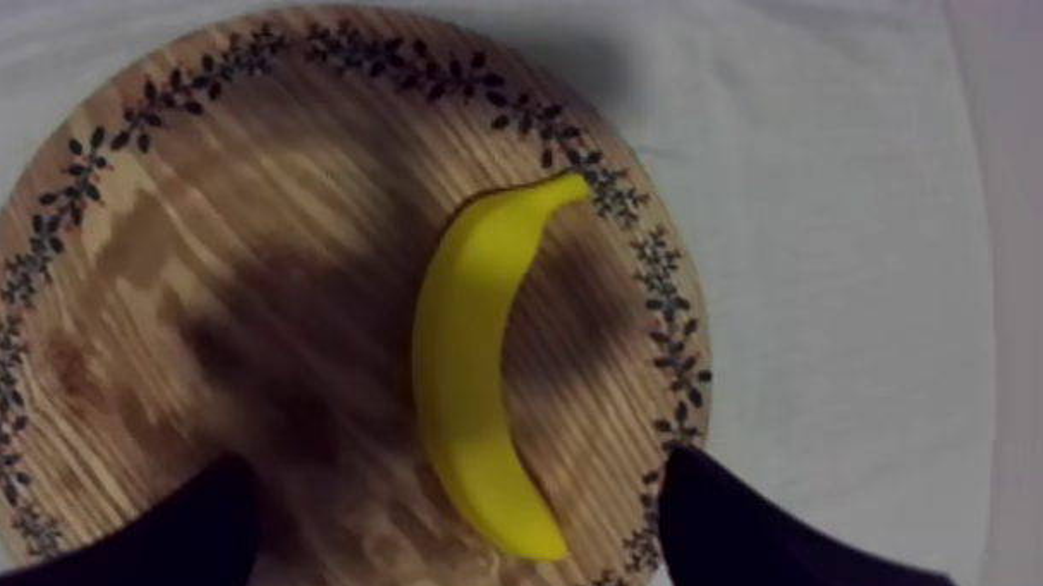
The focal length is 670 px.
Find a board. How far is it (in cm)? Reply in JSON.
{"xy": [198, 293], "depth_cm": 23.1}
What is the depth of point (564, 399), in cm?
26.1
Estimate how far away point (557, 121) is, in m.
0.247
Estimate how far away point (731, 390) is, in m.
0.281
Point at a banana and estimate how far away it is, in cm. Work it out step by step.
Position in the image: (481, 370)
Edge pixels: (484, 536), (506, 190)
Apparent size = sqrt((506 - 484)^2 + (536 - 190)^2) = 347 px
Real size ≈ 12.4 cm
Depth = focal length * real size / apparent size = 670 * 12.4 / 347 = 23.9 cm
